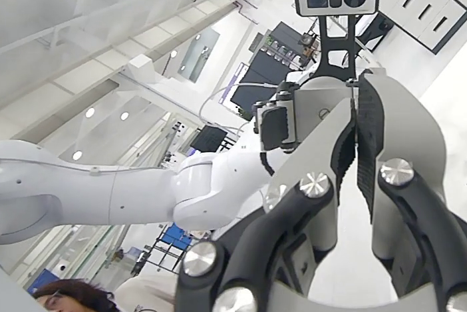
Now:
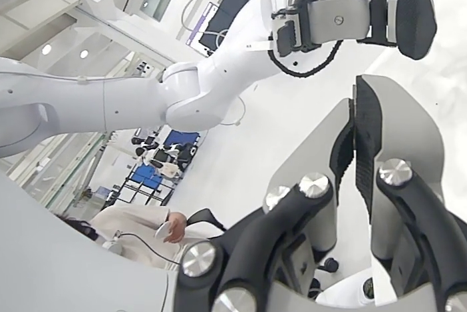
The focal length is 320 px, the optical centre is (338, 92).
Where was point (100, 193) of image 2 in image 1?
[131, 254]
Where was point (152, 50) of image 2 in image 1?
[186, 110]
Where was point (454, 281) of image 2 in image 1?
on the gripper
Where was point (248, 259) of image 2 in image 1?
on the gripper
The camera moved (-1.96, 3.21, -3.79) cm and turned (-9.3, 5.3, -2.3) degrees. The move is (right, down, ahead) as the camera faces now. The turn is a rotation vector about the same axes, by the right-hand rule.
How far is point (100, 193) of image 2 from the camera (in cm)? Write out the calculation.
Match in image 1: (131, 254)
Lens distortion: too large to triangulate
Depth ≈ 605.8 cm
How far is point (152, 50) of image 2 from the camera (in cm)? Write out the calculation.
Match in image 1: (186, 110)
Lens distortion: too large to triangulate
Depth ≈ 562.2 cm
